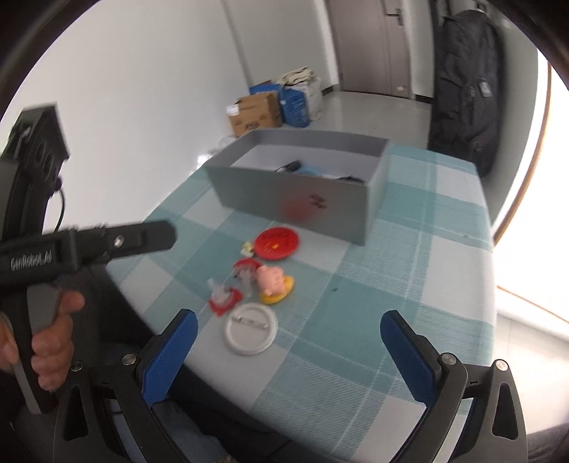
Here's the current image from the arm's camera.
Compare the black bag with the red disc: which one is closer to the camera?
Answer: the red disc
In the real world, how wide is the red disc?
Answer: 4.2 cm
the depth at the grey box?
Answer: 17.2 cm
